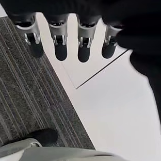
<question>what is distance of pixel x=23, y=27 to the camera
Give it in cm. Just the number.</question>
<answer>13.1</answer>
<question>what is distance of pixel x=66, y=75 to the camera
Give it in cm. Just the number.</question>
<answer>64.4</answer>
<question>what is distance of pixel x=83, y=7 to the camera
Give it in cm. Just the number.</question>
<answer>7.6</answer>
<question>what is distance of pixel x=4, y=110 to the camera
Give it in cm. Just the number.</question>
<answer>60.6</answer>
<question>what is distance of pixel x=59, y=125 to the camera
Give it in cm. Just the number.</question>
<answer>65.7</answer>
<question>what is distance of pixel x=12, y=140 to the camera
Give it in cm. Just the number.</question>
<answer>58.2</answer>
